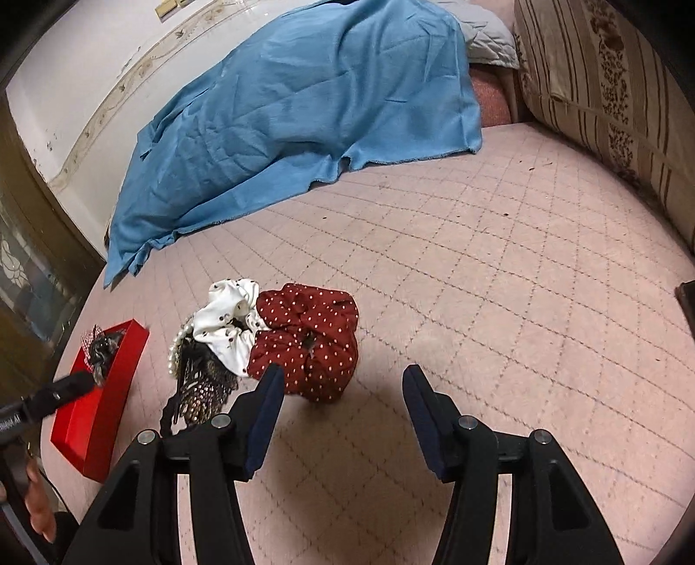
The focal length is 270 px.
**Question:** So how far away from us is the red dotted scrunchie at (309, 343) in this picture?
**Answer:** About 17.8 centimetres.

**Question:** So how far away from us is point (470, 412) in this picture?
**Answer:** About 13.5 centimetres.

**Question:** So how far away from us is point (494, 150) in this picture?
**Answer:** About 30.3 centimetres.

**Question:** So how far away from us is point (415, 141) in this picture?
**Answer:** About 36.4 centimetres.

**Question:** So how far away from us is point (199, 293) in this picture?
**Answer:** About 32.8 centimetres.

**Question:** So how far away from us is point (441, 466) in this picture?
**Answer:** About 6.3 centimetres.

